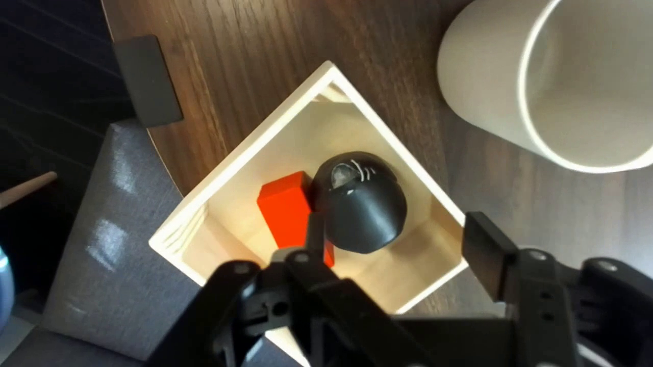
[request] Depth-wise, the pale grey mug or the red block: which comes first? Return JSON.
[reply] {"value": "pale grey mug"}
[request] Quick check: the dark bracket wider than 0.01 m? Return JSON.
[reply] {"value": true}
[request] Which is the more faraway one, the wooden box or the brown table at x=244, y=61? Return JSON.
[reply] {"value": "brown table"}
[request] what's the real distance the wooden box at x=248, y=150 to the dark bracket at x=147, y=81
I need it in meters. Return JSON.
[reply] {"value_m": 0.094}
